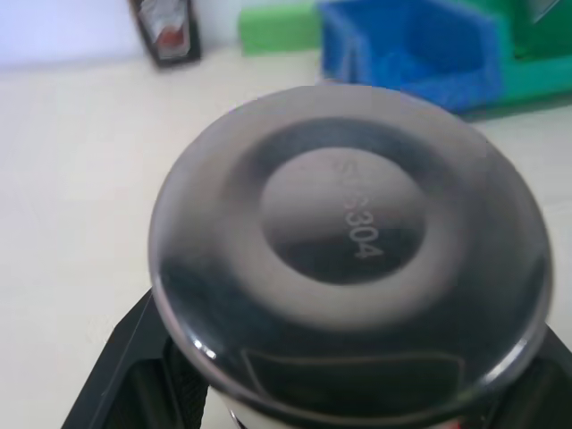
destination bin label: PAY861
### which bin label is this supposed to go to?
bin PAY861

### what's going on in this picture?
a shiny round metal object is held up close to the camera between dark gripper fingers, with a pale surface and some blurry blue and green things behind it.

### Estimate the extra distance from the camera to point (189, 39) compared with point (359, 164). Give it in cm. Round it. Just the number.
40

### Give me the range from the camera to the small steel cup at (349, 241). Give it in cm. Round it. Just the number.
6

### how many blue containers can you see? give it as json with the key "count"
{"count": 1}

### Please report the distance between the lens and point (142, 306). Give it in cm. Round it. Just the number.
7

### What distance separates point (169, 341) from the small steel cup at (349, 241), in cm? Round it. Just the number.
4

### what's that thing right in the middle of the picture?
it's a shiny, round stainless steel object, maybe an upside-down cup or a lid.

